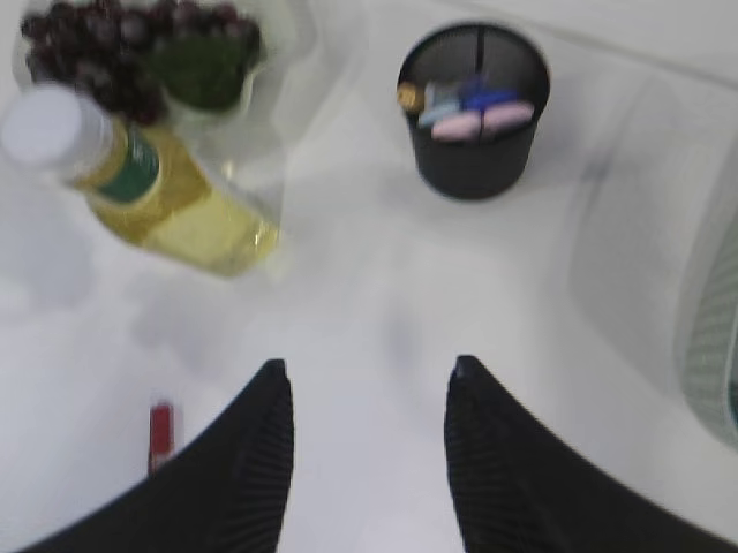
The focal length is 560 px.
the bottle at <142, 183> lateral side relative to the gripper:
left
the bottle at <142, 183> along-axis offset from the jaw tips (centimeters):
16.6
